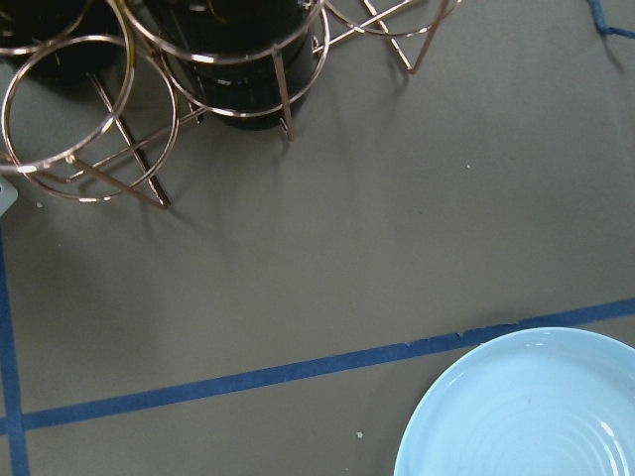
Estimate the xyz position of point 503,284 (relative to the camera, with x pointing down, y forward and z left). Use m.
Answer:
(0.026, 0.282, -0.113)

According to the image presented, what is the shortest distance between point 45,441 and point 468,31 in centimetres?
35.9

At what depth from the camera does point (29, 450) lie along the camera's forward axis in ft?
0.866

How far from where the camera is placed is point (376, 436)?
0.888 feet

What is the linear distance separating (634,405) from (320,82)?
27.1cm

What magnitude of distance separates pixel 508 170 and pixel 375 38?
0.118m

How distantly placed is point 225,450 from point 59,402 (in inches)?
3.97

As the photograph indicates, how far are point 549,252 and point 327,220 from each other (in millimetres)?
138

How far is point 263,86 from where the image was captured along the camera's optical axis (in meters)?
0.229

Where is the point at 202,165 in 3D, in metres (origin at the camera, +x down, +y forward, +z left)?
(-0.046, 0.283, 0.071)

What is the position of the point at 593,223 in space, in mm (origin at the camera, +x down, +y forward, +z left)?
(-11, 286, -171)

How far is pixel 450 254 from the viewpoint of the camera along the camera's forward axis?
0.282 metres

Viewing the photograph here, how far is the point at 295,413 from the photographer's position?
0.270 metres

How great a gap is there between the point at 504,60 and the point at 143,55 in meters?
0.227

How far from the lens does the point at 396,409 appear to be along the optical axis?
27.3cm

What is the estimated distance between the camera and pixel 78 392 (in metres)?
0.268

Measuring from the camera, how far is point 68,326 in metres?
0.272

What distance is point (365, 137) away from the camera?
288mm
